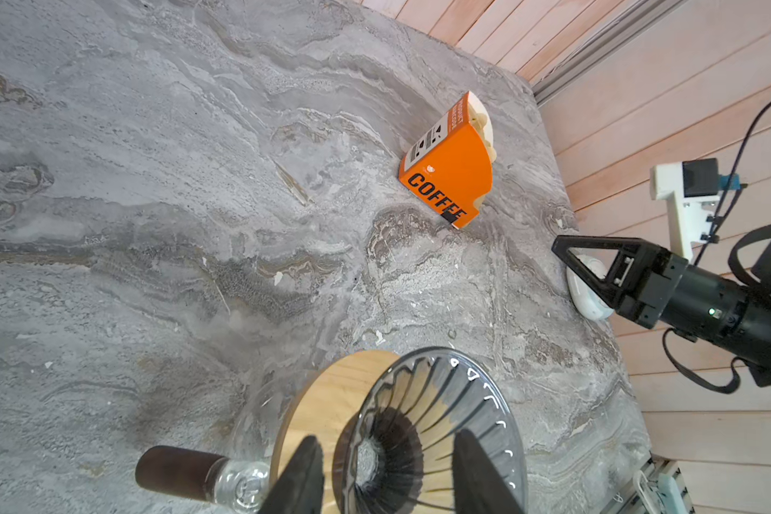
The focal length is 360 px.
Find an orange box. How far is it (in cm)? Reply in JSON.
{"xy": [445, 173], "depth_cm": 43.4}
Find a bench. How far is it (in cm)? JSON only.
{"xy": [103, 163], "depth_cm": 28.2}
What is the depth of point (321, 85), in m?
0.439
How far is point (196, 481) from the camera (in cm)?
18.9
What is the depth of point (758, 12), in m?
0.565
